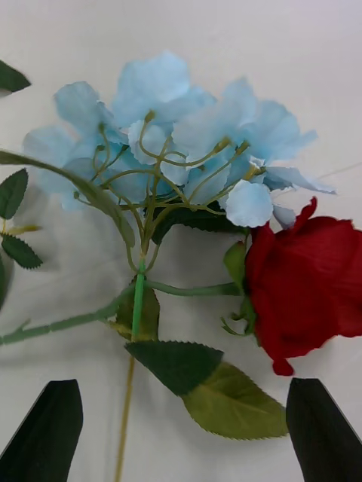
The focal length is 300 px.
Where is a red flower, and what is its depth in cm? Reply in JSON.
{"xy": [301, 288], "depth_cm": 13.3}
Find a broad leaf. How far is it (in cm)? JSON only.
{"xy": [11, 193], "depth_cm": 24.0}
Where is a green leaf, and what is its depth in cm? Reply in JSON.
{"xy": [229, 402], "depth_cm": 16.6}
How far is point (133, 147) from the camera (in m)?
0.16
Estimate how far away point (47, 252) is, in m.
0.23
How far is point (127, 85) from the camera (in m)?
0.17
